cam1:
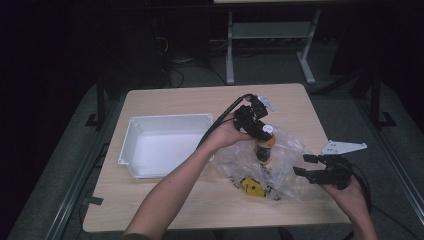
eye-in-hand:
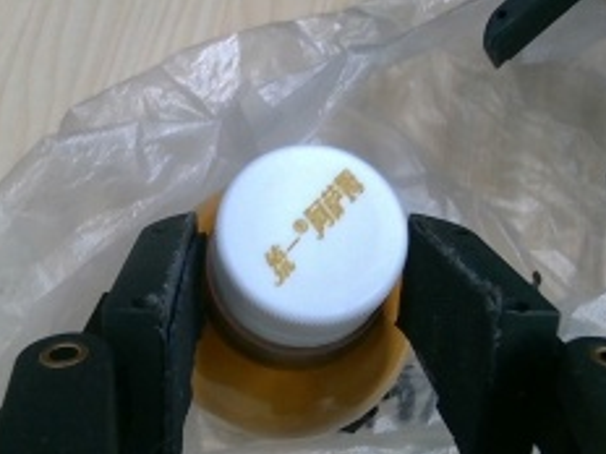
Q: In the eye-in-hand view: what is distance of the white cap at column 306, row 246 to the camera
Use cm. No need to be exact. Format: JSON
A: {"result_cm": 8}
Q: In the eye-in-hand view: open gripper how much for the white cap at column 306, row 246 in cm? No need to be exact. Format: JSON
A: {"result_cm": 3}
